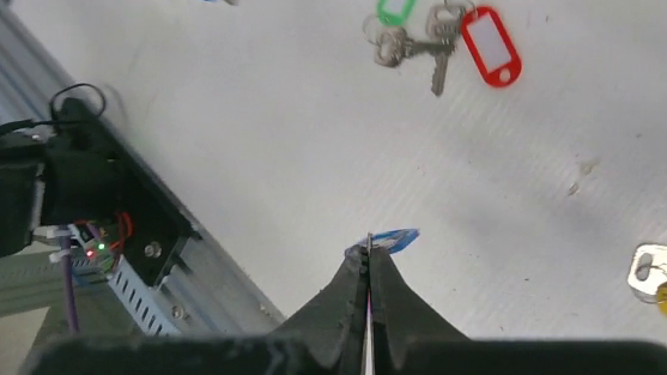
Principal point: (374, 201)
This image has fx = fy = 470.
What is the position of the red tag in centimeters, measured from the camera along the axes x right, y down, z forward? 6.2, -9.3, 26.0
